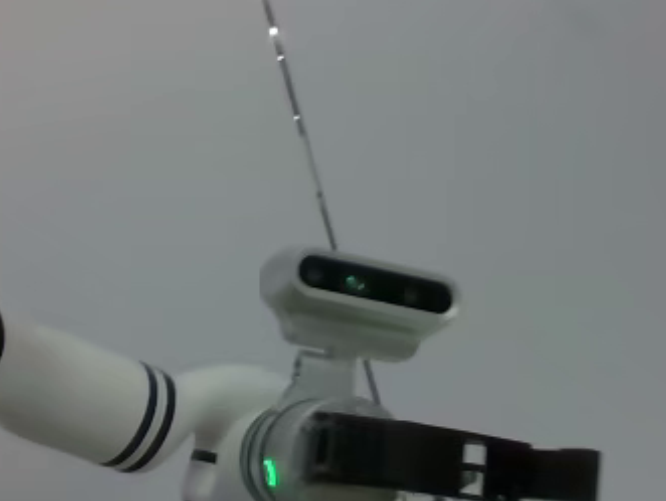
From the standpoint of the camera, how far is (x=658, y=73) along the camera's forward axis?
0.94 metres

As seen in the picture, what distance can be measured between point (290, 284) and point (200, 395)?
0.09 metres

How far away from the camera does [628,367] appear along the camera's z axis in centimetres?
92.2

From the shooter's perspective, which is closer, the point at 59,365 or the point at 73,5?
the point at 59,365

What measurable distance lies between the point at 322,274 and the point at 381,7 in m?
0.41

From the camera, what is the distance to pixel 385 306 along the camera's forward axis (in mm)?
557

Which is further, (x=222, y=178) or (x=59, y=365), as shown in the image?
(x=222, y=178)

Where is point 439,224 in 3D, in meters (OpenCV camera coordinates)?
(0.080, -0.020, 0.911)

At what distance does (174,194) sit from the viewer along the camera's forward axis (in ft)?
2.91

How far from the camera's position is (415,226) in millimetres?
909

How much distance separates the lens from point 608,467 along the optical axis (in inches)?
36.05

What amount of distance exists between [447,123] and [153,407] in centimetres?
41.3

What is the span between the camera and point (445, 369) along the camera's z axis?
0.91 metres

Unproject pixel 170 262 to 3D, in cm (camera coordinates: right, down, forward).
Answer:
(-11.7, 0.9, 88.5)

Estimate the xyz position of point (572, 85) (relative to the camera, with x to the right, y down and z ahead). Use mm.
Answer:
(184, -127, 930)

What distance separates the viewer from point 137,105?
0.89m

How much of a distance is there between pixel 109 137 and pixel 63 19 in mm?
90

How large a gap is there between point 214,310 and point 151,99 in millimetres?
159

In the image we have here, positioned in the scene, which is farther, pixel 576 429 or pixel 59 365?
pixel 576 429

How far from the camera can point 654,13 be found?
940 mm

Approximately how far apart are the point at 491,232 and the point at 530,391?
0.12 meters
